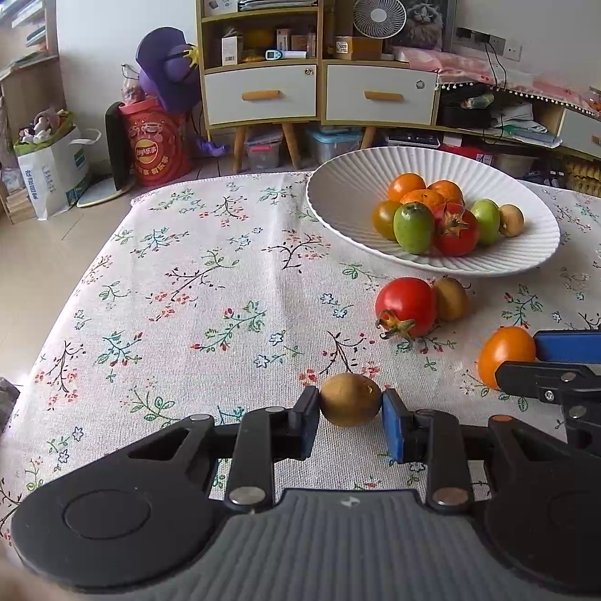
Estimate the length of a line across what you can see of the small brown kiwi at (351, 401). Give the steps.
True size ≈ 2.4 cm
Edges: (349, 372), (353, 426)
Apparent size = √((353 - 349)² + (426 - 372)²) = 54 px
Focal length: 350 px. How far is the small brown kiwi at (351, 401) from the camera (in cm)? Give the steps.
Distance from the camera = focal length × true size / apparent size = 350 × 2.4 / 54 = 15.6 cm
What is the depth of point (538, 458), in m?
0.077
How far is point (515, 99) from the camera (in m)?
0.999
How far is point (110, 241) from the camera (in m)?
0.281
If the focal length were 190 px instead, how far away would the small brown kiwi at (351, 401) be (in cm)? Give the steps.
Distance from the camera = focal length × true size / apparent size = 190 × 2.4 / 54 = 8.4 cm
